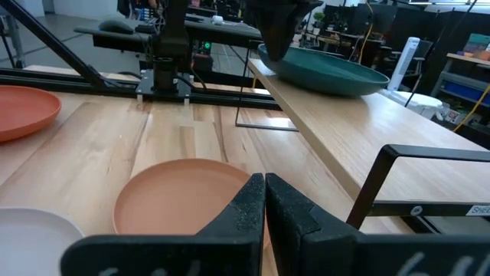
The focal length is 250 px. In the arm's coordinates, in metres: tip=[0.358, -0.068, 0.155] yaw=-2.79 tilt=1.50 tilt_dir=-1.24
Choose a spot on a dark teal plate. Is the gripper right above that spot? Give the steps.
Dark teal plate: at (318, 72)
Going straight down, the gripper lands: below the picture
Error right in the picture ≈ 0.080 m
Error up in the picture ≈ 0.220 m
Picture right, in the arm's axes = (cos(yaw), sin(yaw)) = (cos(-2.79), sin(-2.79)) = (-0.939, -0.344)
Picture up, in the arm's axes = (-sin(yaw), cos(yaw)) = (0.344, -0.939)
Move = error right · picture right + error up · picture up = 0.080 · (-0.939, -0.344) + 0.220 · (0.344, -0.939) = (0.001, -0.234) m
New position = tip + move = (0.358, -0.068) + (0.001, -0.234) = (0.359, -0.302) m
Distance to move = √(0.001² + (-0.234)²) = 0.234 m
Lined up (within 0.02 m)? 0.234 ≥ 0.02, so no
